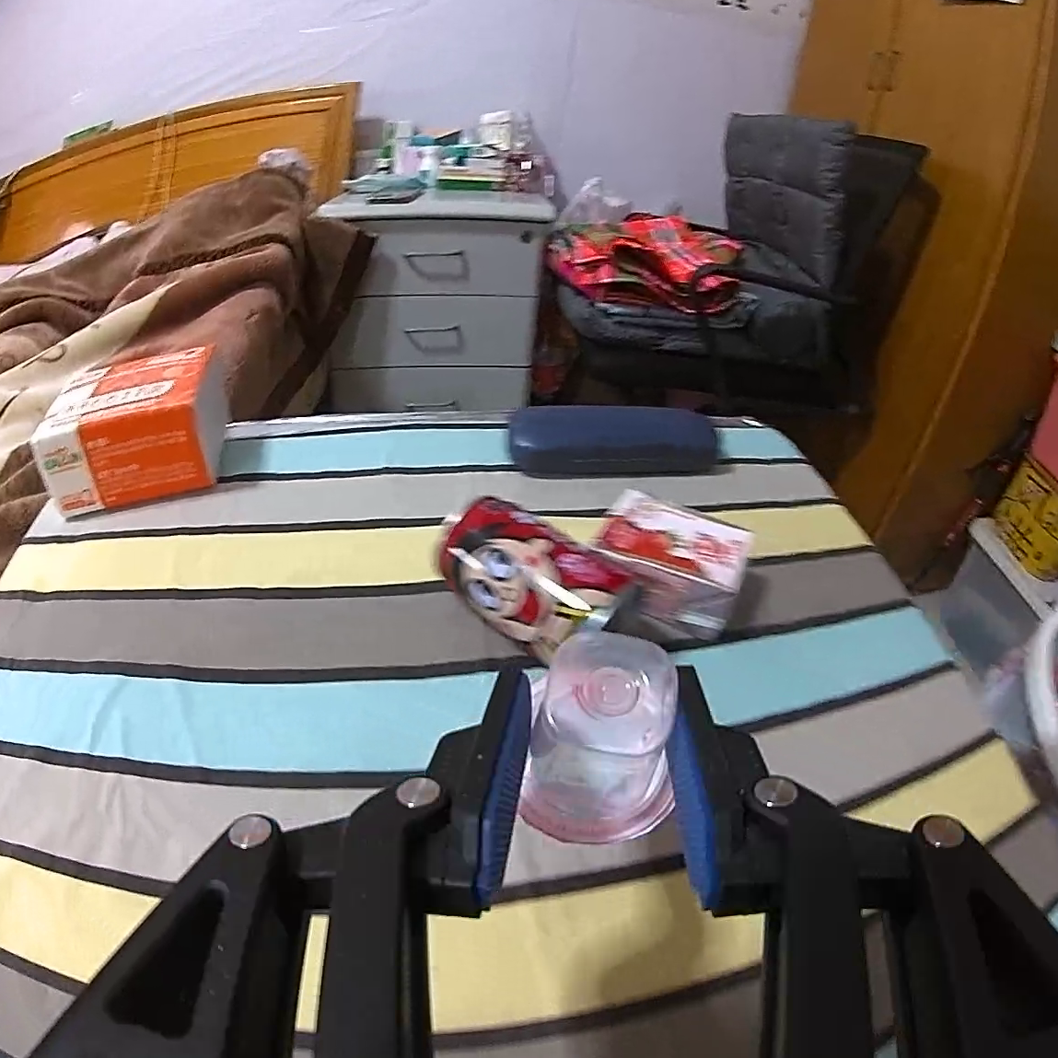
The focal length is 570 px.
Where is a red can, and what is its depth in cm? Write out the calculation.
Location: (537, 585)
Endpoints: (496, 628), (560, 533)
Apparent size = sqrt((560 - 496)**2 + (628 - 533)**2) = 115 px
Physical size ~ 4.8 cm
Distance = focal length * physical size / apparent size = 570 * 4.8 / 115 = 23.8 cm
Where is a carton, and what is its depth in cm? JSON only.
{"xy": [128, 431], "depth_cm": 24.2}
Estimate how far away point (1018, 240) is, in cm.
57.3
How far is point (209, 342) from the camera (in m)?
0.531
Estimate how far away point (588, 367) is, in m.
0.809
